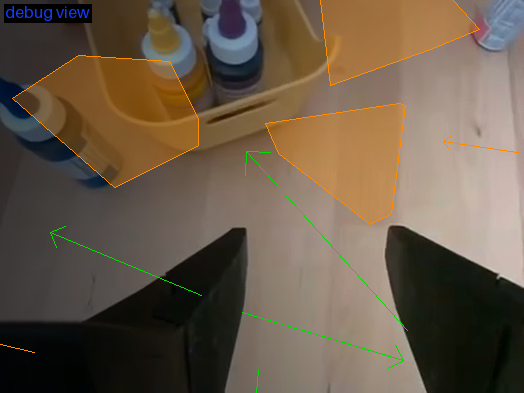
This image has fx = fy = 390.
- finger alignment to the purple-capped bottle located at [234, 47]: Left by 0.037 metres, up by 0.050 metres.
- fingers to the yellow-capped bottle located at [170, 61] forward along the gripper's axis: 0.121 metres.
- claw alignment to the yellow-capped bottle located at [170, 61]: Left by 0.070 metres, up by 0.044 metres.
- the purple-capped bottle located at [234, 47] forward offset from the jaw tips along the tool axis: 0.130 metres.
